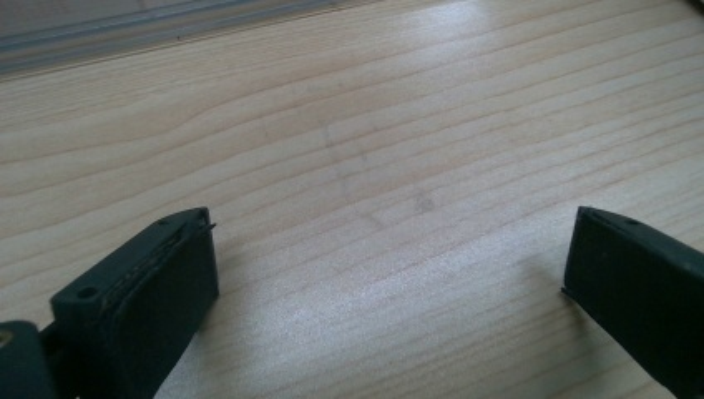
the spot at pixel (424,376) camera depth - 8.8 centimeters
the spot at pixel (62,120) depth estimate - 12.1 centimeters
closest between the spot at pixel (53,145) and the spot at pixel (475,378) - The spot at pixel (475,378)
depth reading for the spot at pixel (427,285) - 9.8 centimeters
the spot at pixel (321,368) depth value - 8.9 centimeters
